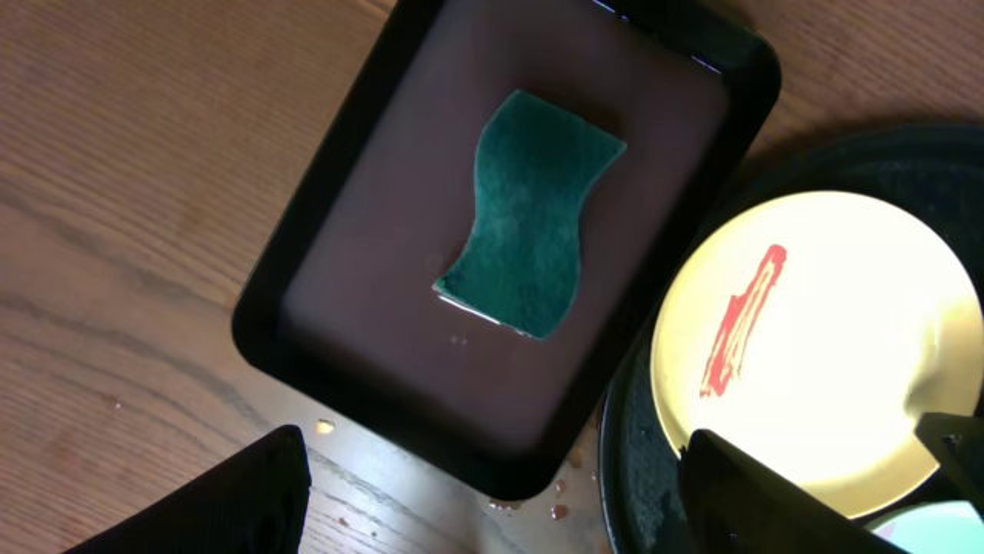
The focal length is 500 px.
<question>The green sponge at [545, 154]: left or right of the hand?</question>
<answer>Right.</answer>
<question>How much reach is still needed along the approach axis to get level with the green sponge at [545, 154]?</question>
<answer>Approximately 19.0cm.</answer>
